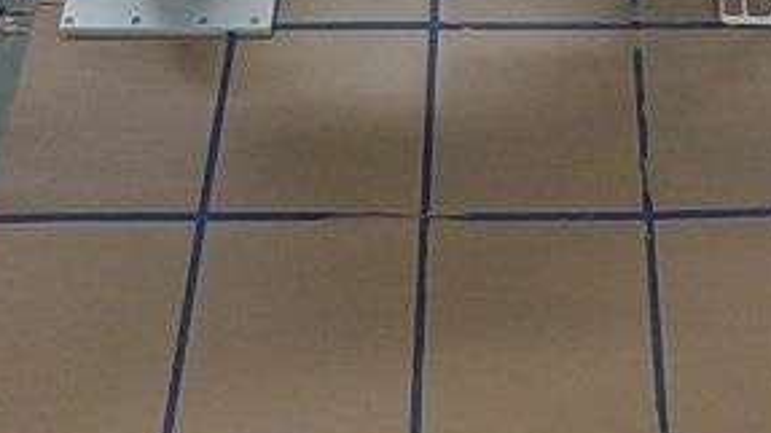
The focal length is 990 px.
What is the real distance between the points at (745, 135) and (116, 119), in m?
0.708
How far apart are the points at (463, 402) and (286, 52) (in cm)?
45.5
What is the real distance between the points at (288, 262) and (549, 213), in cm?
27.9
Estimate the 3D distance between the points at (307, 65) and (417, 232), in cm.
24.8
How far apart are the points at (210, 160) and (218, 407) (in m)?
0.269
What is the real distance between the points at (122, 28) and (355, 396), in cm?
52.9
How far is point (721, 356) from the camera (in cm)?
98.5
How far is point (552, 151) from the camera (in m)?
1.101
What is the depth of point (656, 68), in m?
1.146
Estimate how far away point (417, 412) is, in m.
0.963
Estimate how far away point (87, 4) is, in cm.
118.1
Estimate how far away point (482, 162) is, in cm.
109.0
